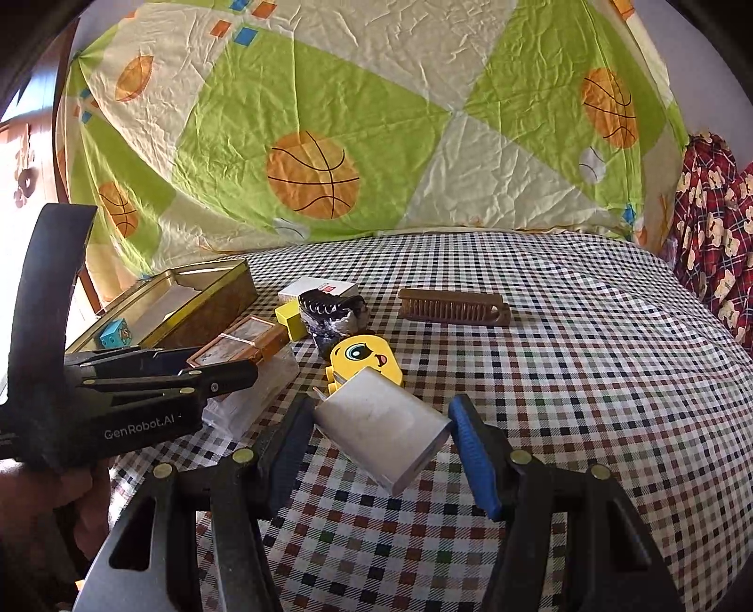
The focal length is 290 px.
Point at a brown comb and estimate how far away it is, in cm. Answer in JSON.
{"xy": [422, 304], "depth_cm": 24.5}
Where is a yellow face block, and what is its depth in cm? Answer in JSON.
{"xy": [356, 353], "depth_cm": 17.6}
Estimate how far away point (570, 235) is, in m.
0.392
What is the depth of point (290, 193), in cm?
42.6
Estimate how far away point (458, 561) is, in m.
0.091
